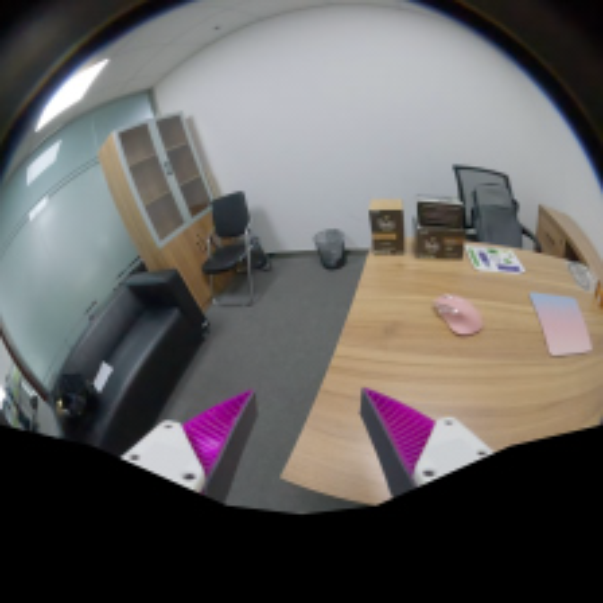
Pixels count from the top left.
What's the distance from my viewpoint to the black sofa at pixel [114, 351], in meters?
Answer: 1.30
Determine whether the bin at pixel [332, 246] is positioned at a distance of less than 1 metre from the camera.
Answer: no
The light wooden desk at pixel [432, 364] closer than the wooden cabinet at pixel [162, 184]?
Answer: yes
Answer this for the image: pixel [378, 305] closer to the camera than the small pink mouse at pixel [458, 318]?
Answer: no
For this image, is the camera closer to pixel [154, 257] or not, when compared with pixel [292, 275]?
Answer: yes
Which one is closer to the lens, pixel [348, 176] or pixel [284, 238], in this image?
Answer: pixel [348, 176]
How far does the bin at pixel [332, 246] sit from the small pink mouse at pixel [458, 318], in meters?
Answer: 1.56
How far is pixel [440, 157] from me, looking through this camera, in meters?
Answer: 1.25
